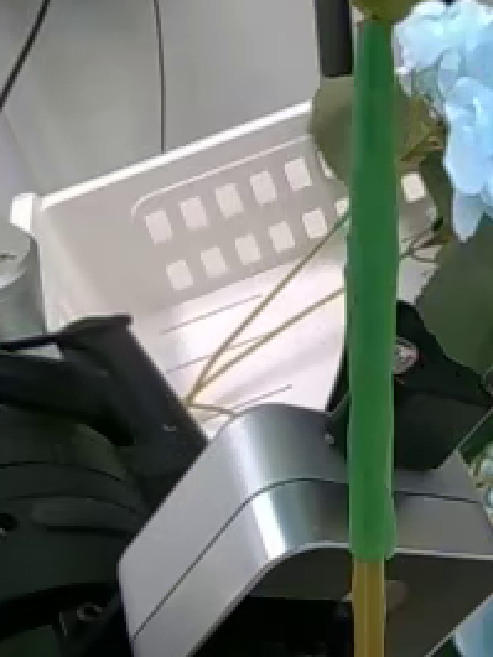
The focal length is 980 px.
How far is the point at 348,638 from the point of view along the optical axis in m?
0.14

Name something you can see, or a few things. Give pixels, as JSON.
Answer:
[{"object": "stem", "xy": [370, 375]}]

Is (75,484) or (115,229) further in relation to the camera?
(115,229)

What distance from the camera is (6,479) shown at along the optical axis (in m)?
0.21

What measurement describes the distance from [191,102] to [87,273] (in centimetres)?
159.1

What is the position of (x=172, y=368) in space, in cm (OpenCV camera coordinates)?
(-4.6, 2.4, 63.8)

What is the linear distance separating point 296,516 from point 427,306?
28.7 centimetres

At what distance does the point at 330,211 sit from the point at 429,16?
164 mm

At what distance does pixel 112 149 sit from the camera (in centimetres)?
220.0

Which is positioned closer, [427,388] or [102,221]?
[427,388]

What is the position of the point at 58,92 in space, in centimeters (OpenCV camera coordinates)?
(-40.0, -50.6, 209.1)

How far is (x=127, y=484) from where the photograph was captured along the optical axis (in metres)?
0.23

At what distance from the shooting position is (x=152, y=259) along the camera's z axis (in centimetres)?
67.8

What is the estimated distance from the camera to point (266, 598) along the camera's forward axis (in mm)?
121

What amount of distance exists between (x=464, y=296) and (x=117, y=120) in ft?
6.11

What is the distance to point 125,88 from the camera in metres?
2.12

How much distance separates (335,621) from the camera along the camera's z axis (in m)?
0.13

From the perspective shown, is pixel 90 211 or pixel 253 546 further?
pixel 90 211
